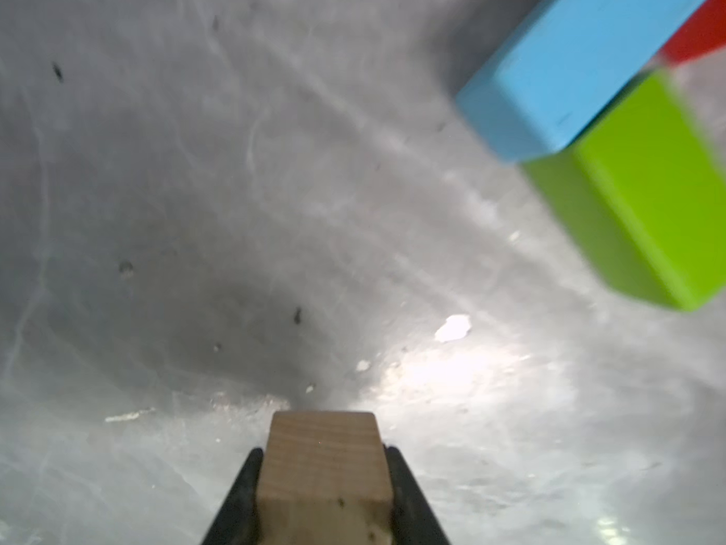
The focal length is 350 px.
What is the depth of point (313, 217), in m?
0.12
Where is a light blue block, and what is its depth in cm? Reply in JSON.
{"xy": [616, 8], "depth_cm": 8.7}
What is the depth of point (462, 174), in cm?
11.9
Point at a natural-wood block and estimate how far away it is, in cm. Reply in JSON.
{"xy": [303, 527], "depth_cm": 6.8}
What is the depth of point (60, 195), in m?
0.12
